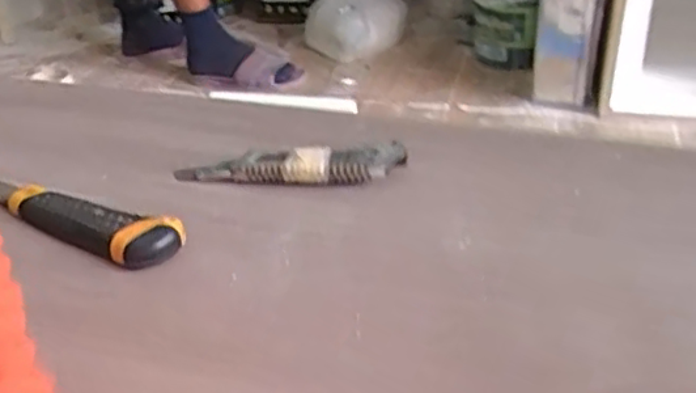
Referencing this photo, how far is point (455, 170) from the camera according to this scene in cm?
54.3

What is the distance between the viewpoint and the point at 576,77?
1.394 metres

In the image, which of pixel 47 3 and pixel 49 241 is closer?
pixel 49 241

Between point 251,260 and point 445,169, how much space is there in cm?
16.8

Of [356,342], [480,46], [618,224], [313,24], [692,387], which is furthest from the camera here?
[313,24]

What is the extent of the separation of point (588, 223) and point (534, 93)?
106.4 cm

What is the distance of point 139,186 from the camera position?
0.543 meters

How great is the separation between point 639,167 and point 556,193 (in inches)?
2.57

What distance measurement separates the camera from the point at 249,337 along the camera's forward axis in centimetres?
39.5

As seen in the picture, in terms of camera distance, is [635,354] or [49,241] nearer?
[635,354]

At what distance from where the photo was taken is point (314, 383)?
1.186 feet

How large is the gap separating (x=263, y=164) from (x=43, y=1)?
167.4 cm

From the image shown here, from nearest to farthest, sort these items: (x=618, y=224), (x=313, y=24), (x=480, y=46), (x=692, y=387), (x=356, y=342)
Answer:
1. (x=692, y=387)
2. (x=356, y=342)
3. (x=618, y=224)
4. (x=480, y=46)
5. (x=313, y=24)

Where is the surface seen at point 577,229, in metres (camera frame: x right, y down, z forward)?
(0.140, 0.020, 0.454)

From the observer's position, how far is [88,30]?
6.183 feet

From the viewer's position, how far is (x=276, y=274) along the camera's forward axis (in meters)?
0.444

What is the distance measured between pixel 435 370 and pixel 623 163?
0.807 ft

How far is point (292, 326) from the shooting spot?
40.0 cm

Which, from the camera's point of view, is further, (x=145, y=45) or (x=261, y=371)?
(x=145, y=45)

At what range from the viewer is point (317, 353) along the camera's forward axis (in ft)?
1.251

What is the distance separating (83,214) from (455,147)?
0.912ft

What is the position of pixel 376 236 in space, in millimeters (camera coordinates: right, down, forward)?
(18, 25, 470)

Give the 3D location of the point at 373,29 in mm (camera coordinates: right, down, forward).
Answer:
(56, -368, 1649)
